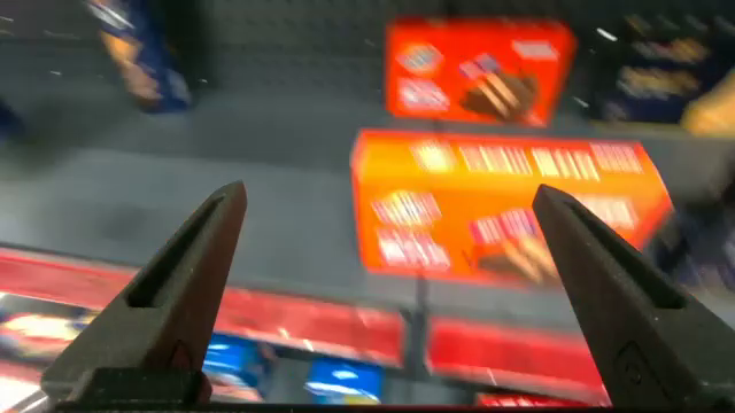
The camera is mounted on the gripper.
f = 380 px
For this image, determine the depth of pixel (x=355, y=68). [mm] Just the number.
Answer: 484
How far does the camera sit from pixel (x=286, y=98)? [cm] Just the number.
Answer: 47.1
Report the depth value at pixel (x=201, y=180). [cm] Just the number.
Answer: 37.5
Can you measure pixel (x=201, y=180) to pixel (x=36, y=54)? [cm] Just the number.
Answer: 44.7
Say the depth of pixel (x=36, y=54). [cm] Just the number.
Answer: 57.3
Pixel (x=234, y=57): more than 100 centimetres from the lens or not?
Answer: No
